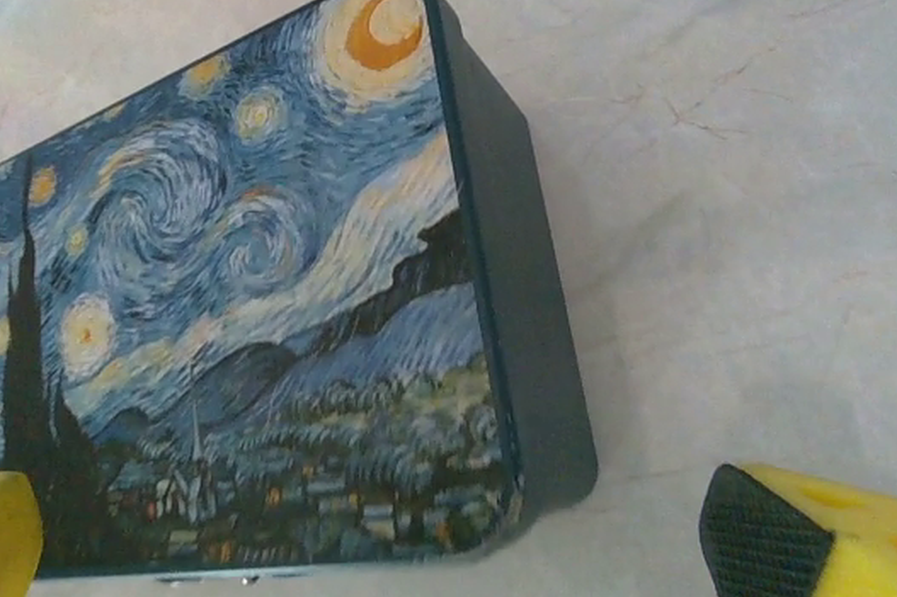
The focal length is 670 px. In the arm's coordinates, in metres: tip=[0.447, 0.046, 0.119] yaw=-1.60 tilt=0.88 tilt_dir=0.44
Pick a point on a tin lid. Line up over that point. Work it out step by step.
Tin lid: at (232, 286)
Spot straight below the gripper: (459, 492)
Gap right in the image ≈ -0.054 m
Gap up in the image ≈ 0.045 m
Image right, in the arm's axes = (cos(yaw), sin(yaw)) = (cos(-1.60), sin(-1.60)) = (-0.029, -1.000)
Image up, in the arm's axes = (-sin(yaw), cos(yaw)) = (1.000, -0.029)
Move = gap right × image right + gap up × image up = -0.054 × (-0.029, -1.000) + 0.045 × (1.000, -0.029) = (0.047, 0.053) m
New position = tip + move = (0.447, 0.046) + (0.047, 0.053) = (0.494, 0.099) m
Distance to move = √(0.047² + 0.053²) = 0.071 m
Lined up to begin with (within 0.02 m)? 0.071 ≥ 0.02, so no
